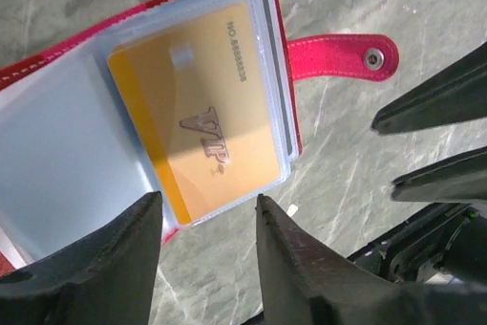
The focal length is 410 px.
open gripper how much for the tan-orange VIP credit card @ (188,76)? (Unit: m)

The tan-orange VIP credit card @ (188,76): about 0.055 meters.

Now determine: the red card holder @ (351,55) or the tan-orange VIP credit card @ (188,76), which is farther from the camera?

It's the red card holder.

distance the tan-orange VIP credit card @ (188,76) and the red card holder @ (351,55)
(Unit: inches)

3.5 inches or so.

